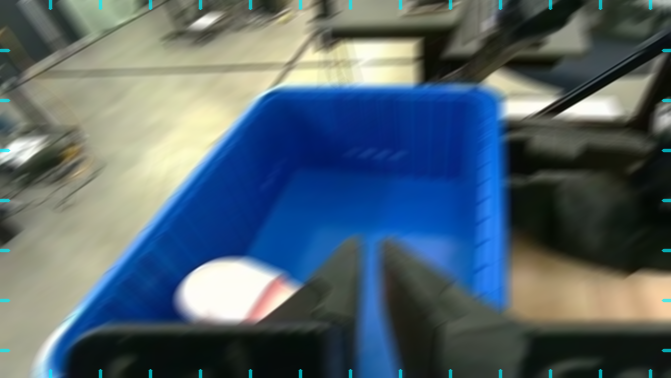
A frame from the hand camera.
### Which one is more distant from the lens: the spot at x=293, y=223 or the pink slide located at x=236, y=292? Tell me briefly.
The more distant is the spot at x=293, y=223.

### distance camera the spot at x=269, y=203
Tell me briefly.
The depth is 683mm.

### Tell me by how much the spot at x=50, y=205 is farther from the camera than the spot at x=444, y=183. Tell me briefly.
Around 1670mm deeper.

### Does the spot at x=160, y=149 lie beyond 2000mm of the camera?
yes

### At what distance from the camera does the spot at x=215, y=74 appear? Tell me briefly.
About 3451mm.

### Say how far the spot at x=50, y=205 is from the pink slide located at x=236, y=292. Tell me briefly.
About 2669mm apart.

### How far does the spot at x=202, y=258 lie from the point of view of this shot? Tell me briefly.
About 521mm.

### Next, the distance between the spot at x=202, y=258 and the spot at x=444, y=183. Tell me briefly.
About 465mm.

